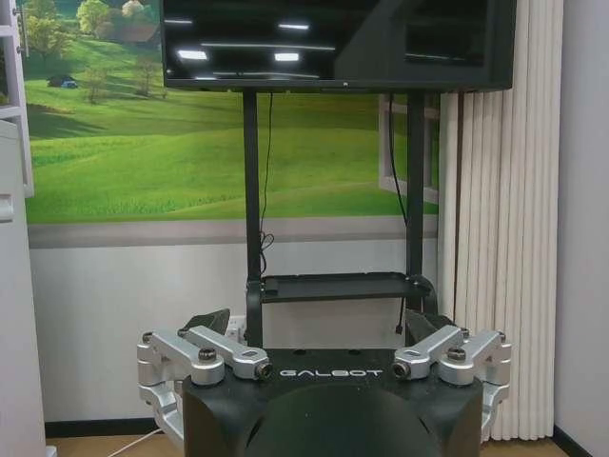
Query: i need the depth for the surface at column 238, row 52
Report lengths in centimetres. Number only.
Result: 98.4
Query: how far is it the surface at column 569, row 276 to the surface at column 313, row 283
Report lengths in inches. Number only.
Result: 32.7
